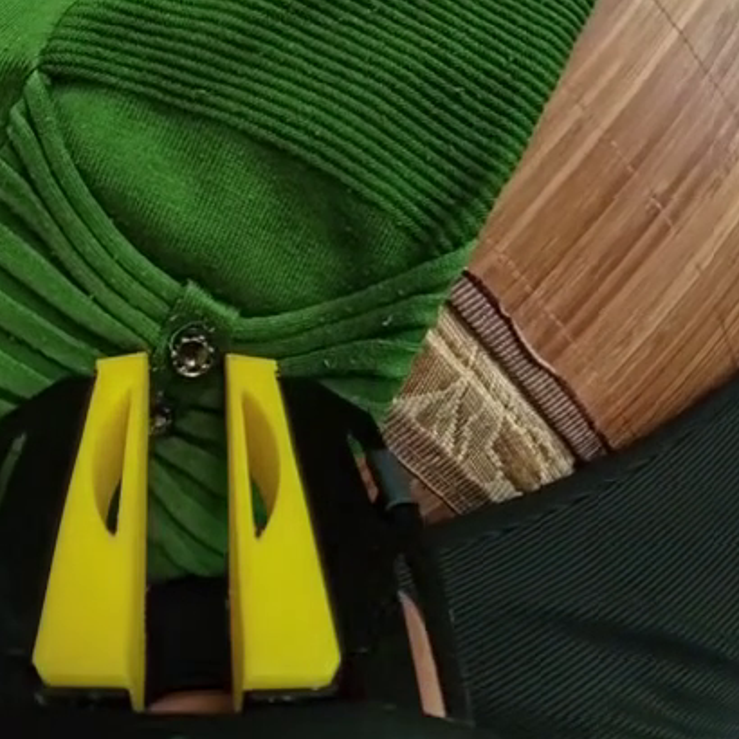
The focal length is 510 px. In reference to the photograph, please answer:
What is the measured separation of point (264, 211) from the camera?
160 mm

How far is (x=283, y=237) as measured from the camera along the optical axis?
164 millimetres

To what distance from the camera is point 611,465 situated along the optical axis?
8.14 inches

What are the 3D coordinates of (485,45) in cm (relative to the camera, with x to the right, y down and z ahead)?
(4.7, -10.7, 15.5)

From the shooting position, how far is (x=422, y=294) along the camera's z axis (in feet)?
0.549

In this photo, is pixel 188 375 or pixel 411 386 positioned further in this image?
pixel 411 386

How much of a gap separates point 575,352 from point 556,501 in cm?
5.9

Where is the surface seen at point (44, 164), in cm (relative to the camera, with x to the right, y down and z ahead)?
(-10.4, -7.2, 13.5)

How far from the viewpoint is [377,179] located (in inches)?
6.30

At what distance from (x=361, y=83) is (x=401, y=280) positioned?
66 mm

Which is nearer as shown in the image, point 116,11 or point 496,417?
point 116,11

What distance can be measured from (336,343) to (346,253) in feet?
0.099

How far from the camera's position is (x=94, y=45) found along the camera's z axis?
0.131 metres

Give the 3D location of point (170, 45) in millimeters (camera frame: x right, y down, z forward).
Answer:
(-58, -108, 137)

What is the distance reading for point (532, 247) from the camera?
0.185m

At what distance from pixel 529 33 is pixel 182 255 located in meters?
0.144

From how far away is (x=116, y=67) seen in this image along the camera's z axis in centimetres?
13.6

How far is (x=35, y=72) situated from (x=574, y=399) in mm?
239

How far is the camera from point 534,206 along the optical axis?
0.591 ft

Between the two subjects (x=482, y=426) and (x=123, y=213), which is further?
(x=482, y=426)

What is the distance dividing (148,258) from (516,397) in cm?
14.9
